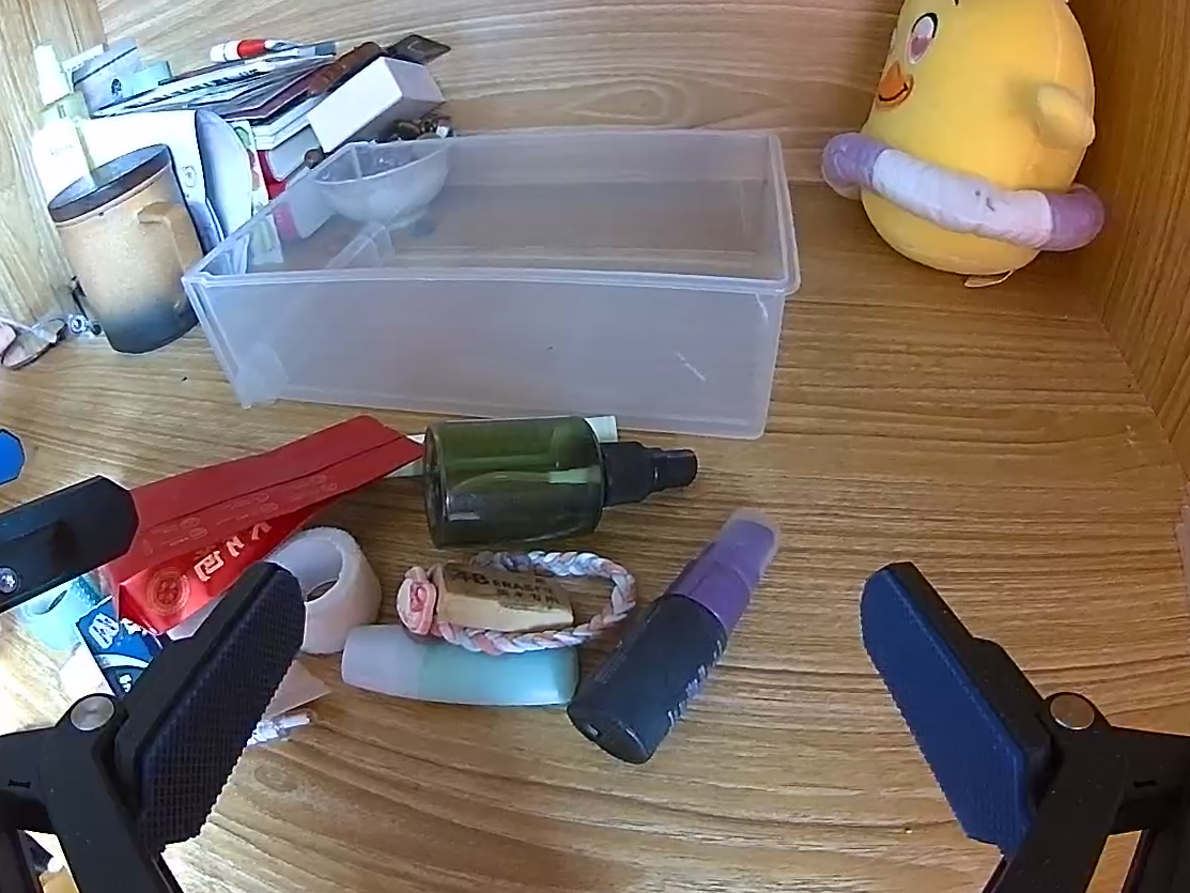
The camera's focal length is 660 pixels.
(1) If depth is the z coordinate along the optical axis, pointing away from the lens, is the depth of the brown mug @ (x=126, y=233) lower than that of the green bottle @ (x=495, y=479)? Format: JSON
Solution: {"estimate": "no"}
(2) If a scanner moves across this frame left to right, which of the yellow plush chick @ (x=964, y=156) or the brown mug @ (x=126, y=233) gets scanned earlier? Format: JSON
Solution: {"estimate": "the brown mug"}
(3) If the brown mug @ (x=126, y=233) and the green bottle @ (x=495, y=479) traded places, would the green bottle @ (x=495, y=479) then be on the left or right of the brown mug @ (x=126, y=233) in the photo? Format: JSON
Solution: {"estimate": "left"}
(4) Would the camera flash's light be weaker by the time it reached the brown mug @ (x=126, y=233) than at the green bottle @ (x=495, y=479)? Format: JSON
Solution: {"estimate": "yes"}
